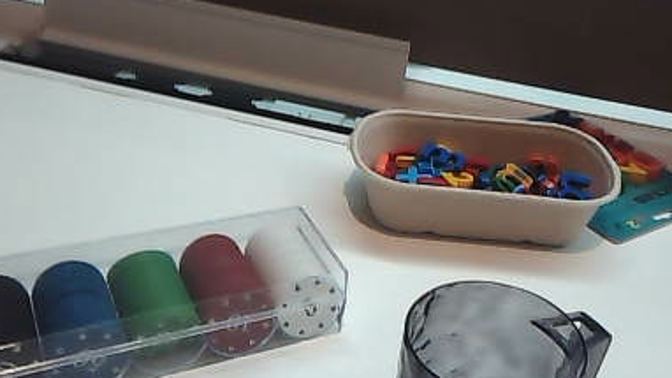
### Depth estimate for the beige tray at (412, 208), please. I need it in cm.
Looks like 54.0 cm.

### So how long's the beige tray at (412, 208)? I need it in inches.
Roughly 7.1 in.

